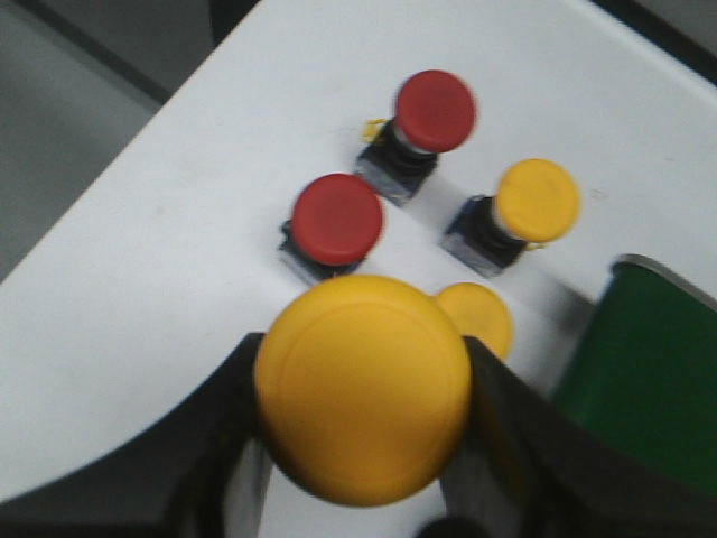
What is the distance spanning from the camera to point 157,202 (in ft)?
0.936

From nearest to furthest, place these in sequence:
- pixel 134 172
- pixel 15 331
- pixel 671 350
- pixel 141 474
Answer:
pixel 141 474, pixel 671 350, pixel 15 331, pixel 134 172

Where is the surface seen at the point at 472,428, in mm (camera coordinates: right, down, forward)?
(21, 34, 101)

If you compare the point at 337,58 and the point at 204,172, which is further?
the point at 337,58

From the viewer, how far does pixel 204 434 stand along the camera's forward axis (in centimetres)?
7.8

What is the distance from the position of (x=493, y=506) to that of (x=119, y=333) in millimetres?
224

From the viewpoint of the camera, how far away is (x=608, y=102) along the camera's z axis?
34.7 cm

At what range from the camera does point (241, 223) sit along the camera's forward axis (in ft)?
0.952

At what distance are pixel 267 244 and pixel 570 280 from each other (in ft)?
0.556

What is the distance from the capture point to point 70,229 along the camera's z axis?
10.81 inches

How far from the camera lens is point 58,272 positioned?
0.880 feet

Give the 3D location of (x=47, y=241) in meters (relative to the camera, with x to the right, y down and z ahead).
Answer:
(-0.153, -0.001, 0.271)

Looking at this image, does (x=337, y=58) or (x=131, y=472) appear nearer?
(x=131, y=472)

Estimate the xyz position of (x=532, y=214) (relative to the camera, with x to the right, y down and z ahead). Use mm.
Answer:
(74, -13, 235)

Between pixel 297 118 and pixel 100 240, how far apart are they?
0.122m

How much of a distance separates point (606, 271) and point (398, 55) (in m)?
0.175

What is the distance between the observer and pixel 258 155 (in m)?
0.302

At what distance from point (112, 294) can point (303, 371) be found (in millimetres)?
203

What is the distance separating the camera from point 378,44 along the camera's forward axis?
33.2cm

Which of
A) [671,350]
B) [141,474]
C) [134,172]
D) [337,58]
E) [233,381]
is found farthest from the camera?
[337,58]

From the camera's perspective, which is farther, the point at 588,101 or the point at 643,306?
the point at 588,101

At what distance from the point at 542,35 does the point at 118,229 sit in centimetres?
27.9

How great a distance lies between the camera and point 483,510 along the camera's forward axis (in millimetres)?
93
